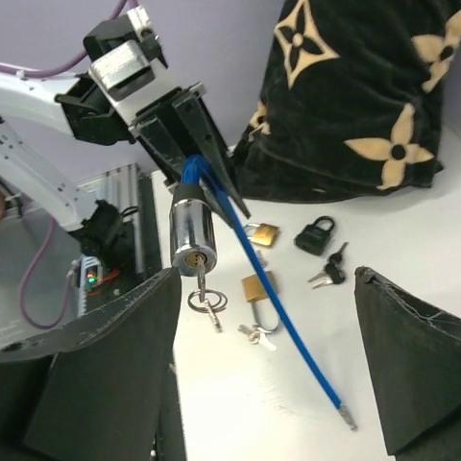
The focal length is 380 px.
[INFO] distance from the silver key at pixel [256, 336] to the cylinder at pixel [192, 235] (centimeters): 46.1
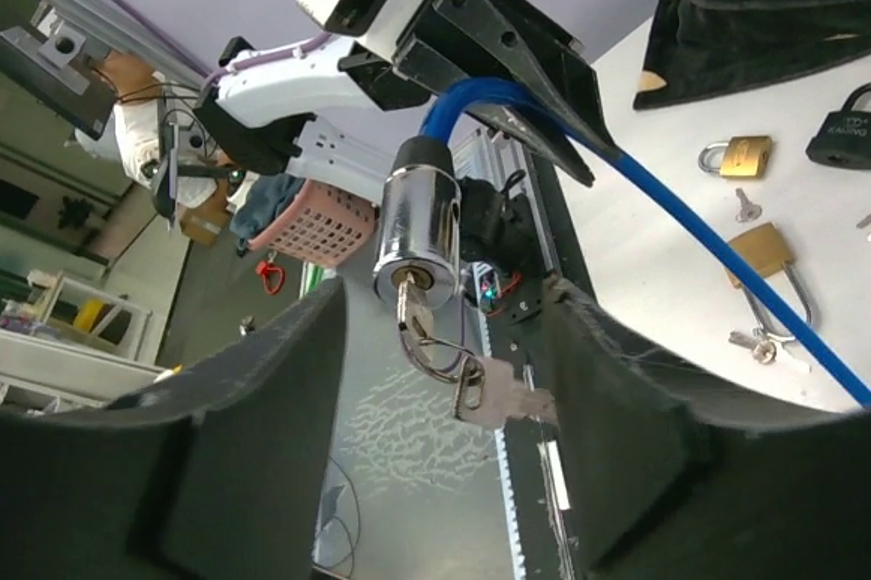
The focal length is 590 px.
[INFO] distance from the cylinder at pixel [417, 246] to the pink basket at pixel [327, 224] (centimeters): 91.9
